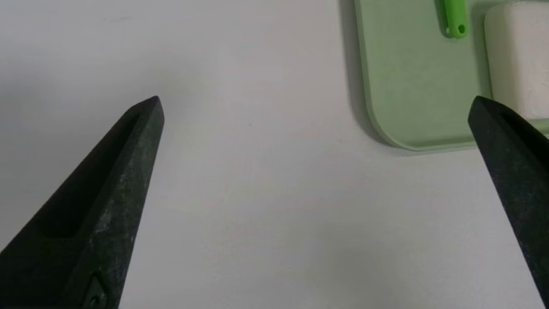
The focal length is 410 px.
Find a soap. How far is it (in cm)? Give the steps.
Location: (533, 60)
Edge pixels: (525, 1), (541, 119)
Span in the image = sqrt((541 - 525)^2 + (119 - 1)^2) = 119 px
True span ≈ 8.5 cm
Depth = focal length * true span / span in the image = 410 * 8.5 / 119 = 29.3 cm
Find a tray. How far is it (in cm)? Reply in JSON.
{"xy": [410, 80], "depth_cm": 28.8}
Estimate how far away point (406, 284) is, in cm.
27.3
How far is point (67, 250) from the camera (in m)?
0.07
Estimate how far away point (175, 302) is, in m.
0.23
